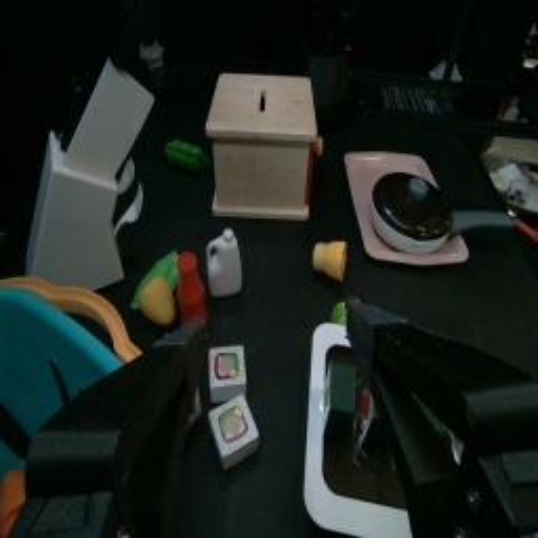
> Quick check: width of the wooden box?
0.128 meters.
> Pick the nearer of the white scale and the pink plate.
The white scale.
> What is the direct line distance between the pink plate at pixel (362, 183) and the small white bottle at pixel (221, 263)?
0.292 meters.
